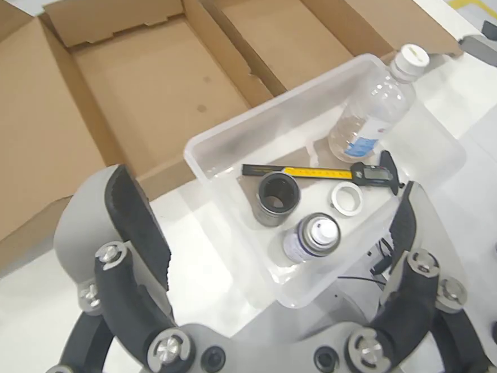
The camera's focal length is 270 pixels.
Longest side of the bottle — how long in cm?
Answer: 17 cm, roughly.
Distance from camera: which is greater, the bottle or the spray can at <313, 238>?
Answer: The bottle is the more distant one.
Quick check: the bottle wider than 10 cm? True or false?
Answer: false
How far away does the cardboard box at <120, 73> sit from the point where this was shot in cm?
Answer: About 42 cm from the camera.
